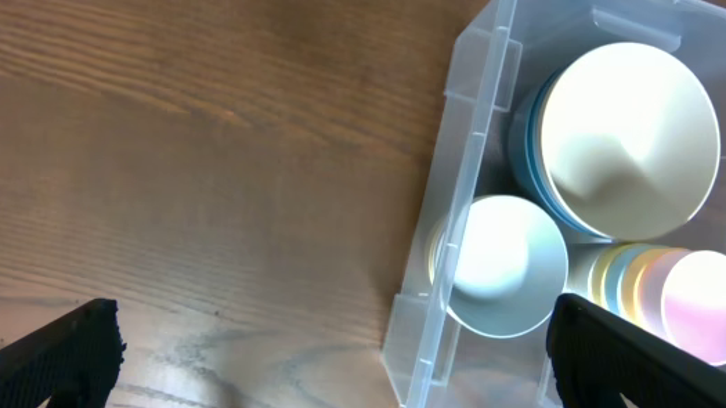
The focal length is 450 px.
Question: The container at (569, 6) is how far from the camera? Report lengths in cm.
Answer: The range from the camera to the container at (569, 6) is 38.8 cm.

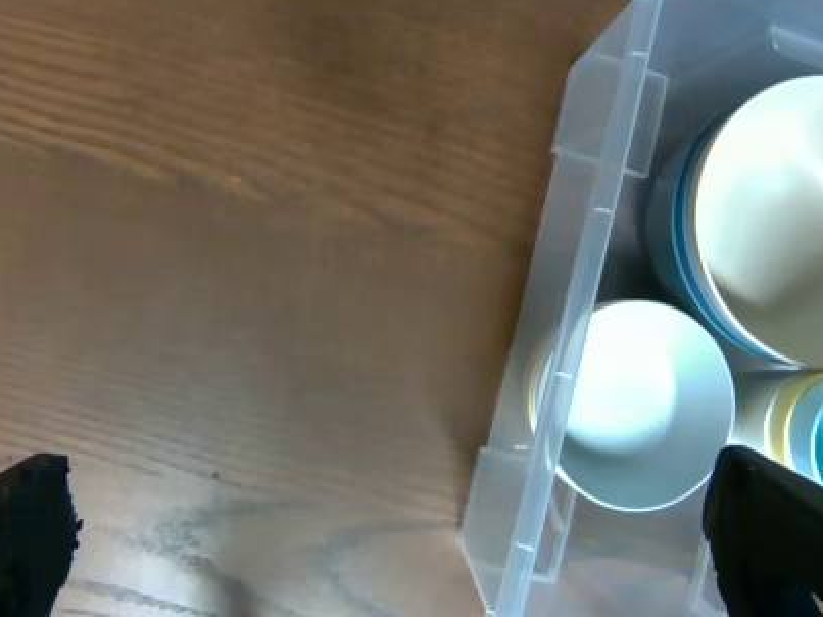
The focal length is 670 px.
Question: The container at (736, 21) is how far from the camera? Report lengths in cm.
Answer: The range from the camera to the container at (736, 21) is 38.8 cm.

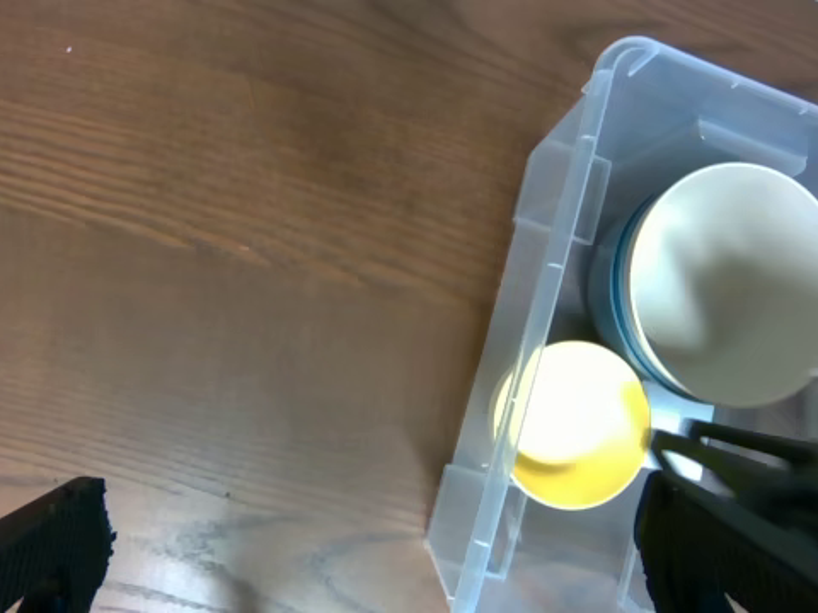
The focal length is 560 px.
Question: The container at (670, 116) is how far from the camera? Report lengths in cm.
Answer: The range from the camera to the container at (670, 116) is 38.6 cm.

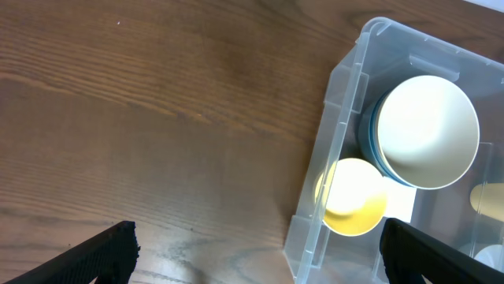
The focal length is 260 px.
Question: The container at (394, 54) is how far from the camera? Report lengths in cm.
Answer: The range from the camera to the container is 38.8 cm.

